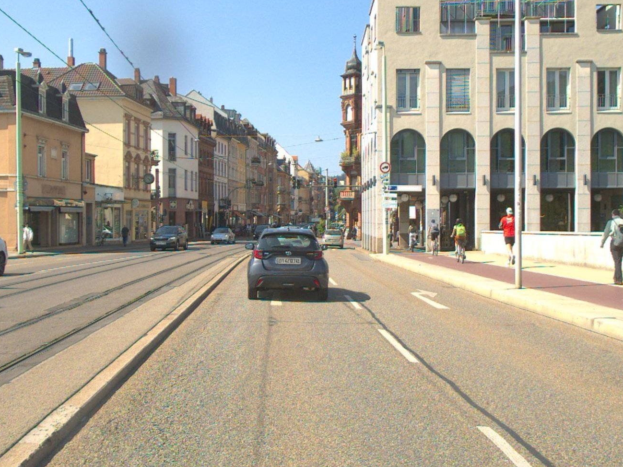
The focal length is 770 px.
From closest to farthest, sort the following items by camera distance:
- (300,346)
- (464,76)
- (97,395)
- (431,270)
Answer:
(97,395)
(300,346)
(431,270)
(464,76)

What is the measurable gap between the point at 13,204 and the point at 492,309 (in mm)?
37545

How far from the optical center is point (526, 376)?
8.34m

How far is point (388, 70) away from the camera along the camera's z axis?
146 feet

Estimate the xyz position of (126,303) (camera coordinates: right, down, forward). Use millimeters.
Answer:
(-3613, 1304, 15107)

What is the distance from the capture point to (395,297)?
17722mm

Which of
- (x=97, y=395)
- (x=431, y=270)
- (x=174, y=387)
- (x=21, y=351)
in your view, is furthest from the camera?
(x=431, y=270)

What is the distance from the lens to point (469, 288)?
1995cm

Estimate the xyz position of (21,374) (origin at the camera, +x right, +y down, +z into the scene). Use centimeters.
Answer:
(-285, 132, 758)

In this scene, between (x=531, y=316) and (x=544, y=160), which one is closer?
(x=531, y=316)

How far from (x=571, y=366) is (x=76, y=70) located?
6591 cm

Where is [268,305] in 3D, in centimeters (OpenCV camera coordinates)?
(-85, 135, 1536)

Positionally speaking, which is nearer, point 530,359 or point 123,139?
point 530,359

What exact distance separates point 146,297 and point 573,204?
1531 inches

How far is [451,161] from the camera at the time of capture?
147ft

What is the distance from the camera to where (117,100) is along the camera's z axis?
214 ft

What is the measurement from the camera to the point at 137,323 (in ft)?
37.9

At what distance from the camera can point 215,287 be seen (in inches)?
763

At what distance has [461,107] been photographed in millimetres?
44782

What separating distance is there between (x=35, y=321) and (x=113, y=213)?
173ft

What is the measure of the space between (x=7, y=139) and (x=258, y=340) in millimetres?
40159

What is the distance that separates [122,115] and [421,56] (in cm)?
3072

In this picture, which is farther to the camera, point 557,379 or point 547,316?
point 547,316
